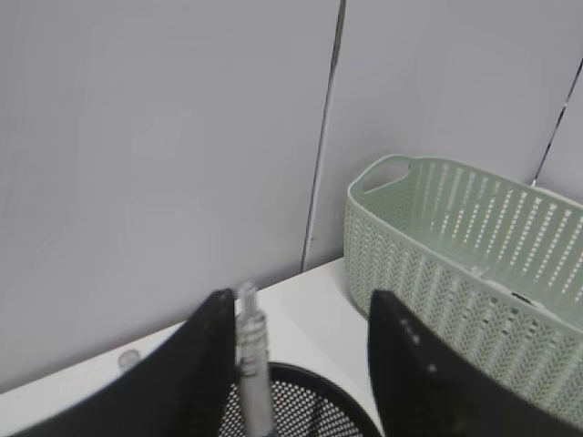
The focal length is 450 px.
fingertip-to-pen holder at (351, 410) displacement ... right by 0.02 metres / down by 0.06 metres / forward by 0.02 metres
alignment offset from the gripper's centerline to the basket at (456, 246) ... right by 0.15 metres / down by 0.11 metres
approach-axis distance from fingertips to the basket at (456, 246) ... 0.26 metres
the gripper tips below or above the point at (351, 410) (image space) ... above
